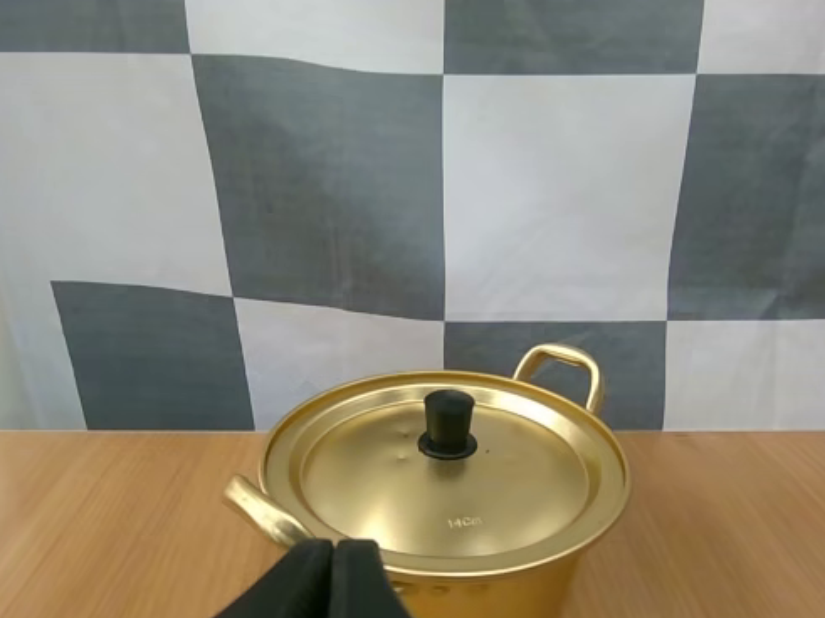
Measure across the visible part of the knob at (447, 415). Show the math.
Actual span: about 3.1 cm
Endpoints: (447, 390), (447, 459)
Span in the image = 459 - 390 = 69 px
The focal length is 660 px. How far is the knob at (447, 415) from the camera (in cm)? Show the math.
Depth = focal length * actual span / span in the image = 660 * 3.1 / 69 = 29.7 cm
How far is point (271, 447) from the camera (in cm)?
31.2
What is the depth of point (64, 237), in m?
0.485
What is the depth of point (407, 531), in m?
0.259
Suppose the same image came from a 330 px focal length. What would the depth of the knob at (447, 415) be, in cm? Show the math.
Depth = focal length * actual span / span in the image = 330 * 3.1 / 69 = 14.8 cm
